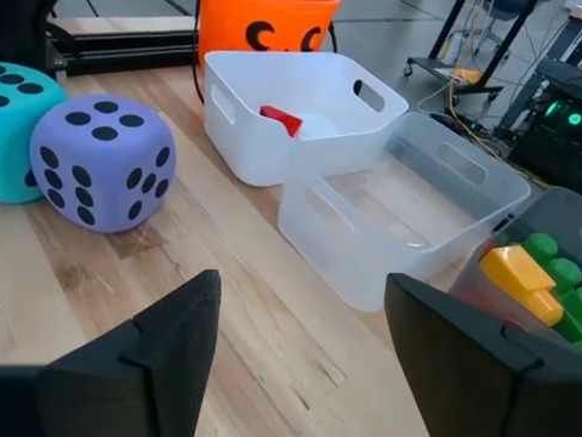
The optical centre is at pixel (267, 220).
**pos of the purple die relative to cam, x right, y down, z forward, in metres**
(-0.111, -0.051, 0.263)

